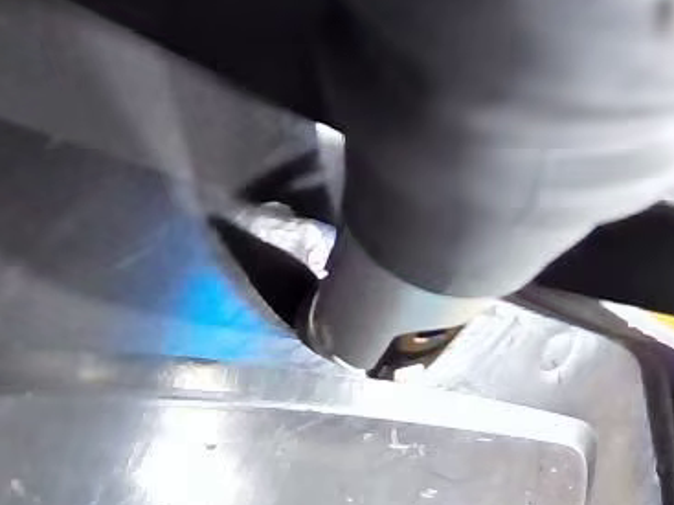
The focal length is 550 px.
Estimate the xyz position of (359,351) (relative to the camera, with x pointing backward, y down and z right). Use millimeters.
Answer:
(-104, 19, 4)

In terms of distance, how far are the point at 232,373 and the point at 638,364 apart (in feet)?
0.44

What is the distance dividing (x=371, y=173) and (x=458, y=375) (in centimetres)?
8.6

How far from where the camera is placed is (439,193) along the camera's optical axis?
0.228 ft

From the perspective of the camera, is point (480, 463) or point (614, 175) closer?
point (614, 175)

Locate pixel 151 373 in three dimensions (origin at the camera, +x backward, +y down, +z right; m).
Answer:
(-0.105, 0.023, -0.036)

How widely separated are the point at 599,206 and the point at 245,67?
61 millimetres

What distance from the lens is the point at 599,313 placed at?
0.501 feet

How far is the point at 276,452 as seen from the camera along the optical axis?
0.12 metres

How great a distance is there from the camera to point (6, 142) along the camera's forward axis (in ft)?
0.29

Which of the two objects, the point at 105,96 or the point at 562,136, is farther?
the point at 105,96

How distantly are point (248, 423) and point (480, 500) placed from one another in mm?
77

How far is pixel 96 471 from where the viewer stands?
0.10 m

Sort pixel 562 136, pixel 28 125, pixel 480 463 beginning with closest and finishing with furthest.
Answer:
pixel 562 136 < pixel 28 125 < pixel 480 463

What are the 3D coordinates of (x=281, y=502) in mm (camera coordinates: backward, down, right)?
(-122, 55, -12)

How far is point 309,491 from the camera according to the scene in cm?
12.5

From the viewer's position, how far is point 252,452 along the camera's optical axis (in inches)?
4.58

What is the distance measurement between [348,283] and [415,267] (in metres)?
0.01

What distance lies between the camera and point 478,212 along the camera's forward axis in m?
0.07

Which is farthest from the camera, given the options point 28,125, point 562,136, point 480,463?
point 480,463

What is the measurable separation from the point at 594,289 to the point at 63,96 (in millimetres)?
104

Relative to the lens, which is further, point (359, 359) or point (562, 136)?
point (359, 359)

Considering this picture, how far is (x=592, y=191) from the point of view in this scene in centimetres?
6.7
